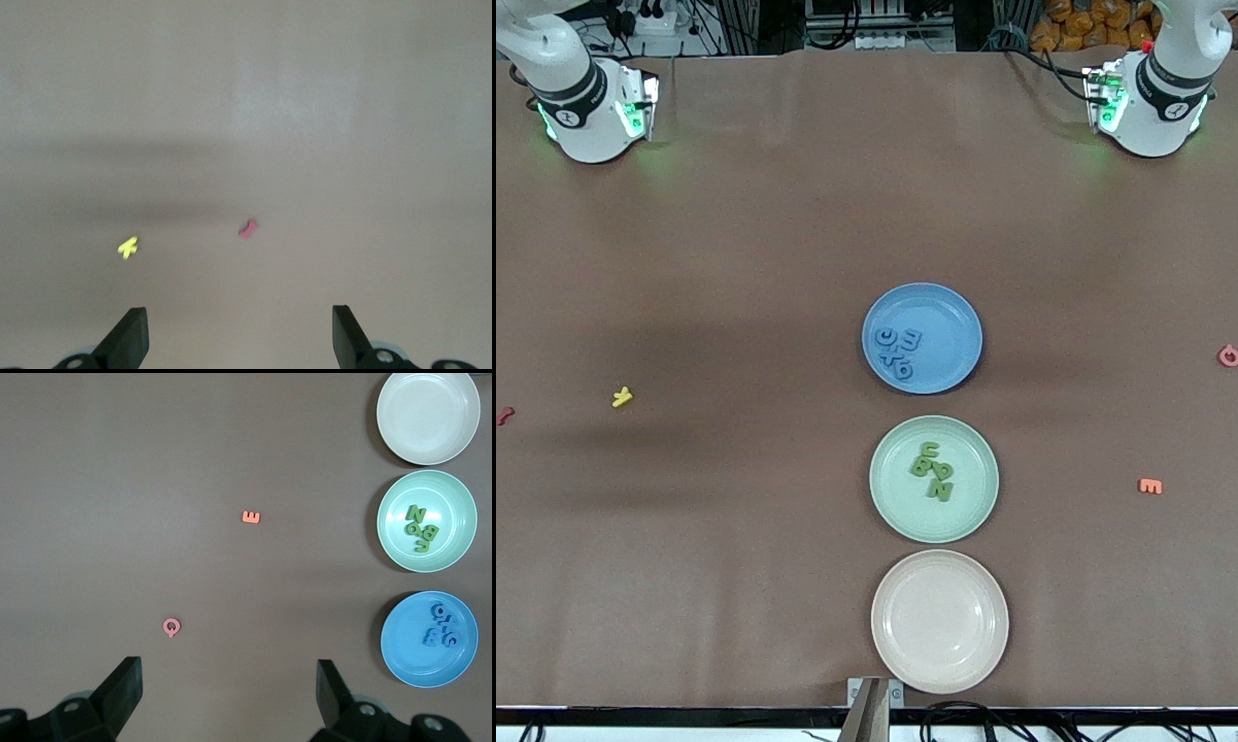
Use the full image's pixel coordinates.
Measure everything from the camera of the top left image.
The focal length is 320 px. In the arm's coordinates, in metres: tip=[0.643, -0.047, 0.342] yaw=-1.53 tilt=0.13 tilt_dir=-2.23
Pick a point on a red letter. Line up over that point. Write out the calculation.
Red letter: at (248, 229)
Spot straight below the gripper: (231, 190)
Error right in the image ≈ 0.026 m
Error up in the image ≈ -0.068 m
Image right, in the arm's axes = (cos(yaw), sin(yaw)) = (cos(-1.53), sin(-1.53)) = (0.041, -0.999)
Image up, in the arm's axes = (-sin(yaw), cos(yaw)) = (0.999, 0.041)
Move = error right × image right + error up × image up = 0.026 × (0.041, -0.999) + (-0.068) × (0.999, 0.041) = (-0.067, -0.029) m
New position = tip + move = (0.643, -0.047) + (-0.067, -0.029) = (0.576, -0.076) m
Length of the move = √((-0.067)² + (-0.029)²) = 0.073 m
Lined up already (within 0.02 m)? 0.073 ≥ 0.02, so no
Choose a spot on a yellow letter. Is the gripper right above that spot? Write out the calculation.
Yellow letter: at (128, 248)
Spot straight below the gripper: (231, 190)
Error right in the image ≈ -0.175 m
Error up in the image ≈ -0.097 m
Image right, in the arm's axes = (cos(yaw), sin(yaw)) = (cos(-1.53), sin(-1.53)) = (0.041, -0.999)
Image up, in the arm's axes = (-sin(yaw), cos(yaw)) = (0.999, 0.041)
Move = error right × image right + error up × image up = -0.175 × (0.041, -0.999) + (-0.097) × (0.999, 0.041) = (-0.104, 0.171) m
New position = tip + move = (0.643, -0.047) + (-0.104, 0.171) = (0.539, 0.124) m
Length of the move = √((-0.104)² + 0.171²) = 0.200 m
Lined up (within 0.02 m)? 0.200 ≥ 0.02, so no
